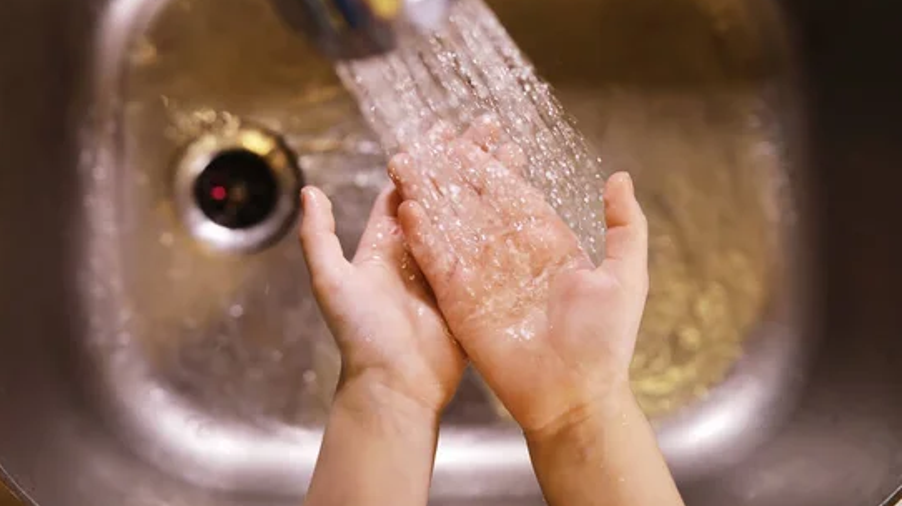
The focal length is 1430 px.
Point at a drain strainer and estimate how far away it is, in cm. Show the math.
Pixel: (238, 188)
Endpoints: (188, 228), (287, 147)
Size in pixels = √((287 − 188)² + (228 − 147)²) = 128 px
Actual size ≈ 8.3 cm
Depth = focal length × actual size ÷ size in pixels = 1430 × 8.3 ÷ 128 = 92.7 cm
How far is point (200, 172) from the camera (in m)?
0.934
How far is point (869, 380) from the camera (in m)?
0.871
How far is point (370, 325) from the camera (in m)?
0.788
